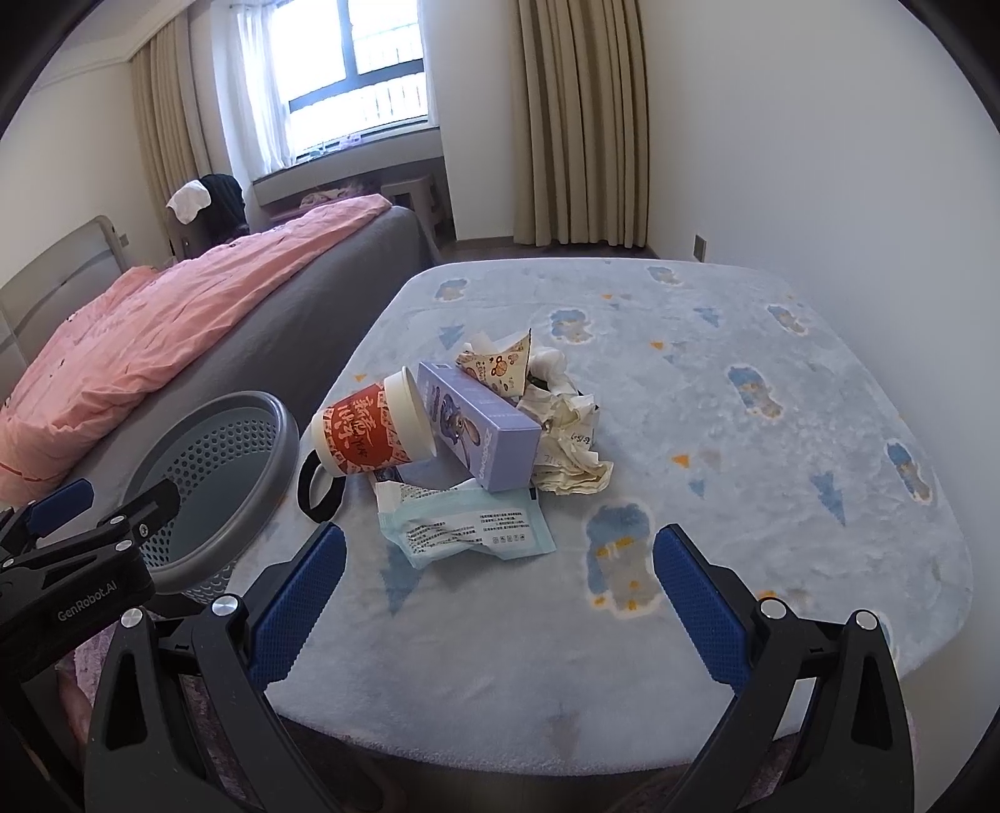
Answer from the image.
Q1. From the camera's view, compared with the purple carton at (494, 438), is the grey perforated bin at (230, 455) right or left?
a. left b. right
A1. a. left

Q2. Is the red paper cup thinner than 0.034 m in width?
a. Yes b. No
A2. b. No

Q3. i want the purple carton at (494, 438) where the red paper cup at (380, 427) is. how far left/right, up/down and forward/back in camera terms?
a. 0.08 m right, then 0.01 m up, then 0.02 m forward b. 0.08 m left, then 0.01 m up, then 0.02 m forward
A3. b. 0.08 m left, then 0.01 m up, then 0.02 m forward

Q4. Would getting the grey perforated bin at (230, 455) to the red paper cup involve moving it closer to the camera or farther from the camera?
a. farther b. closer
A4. b. closer

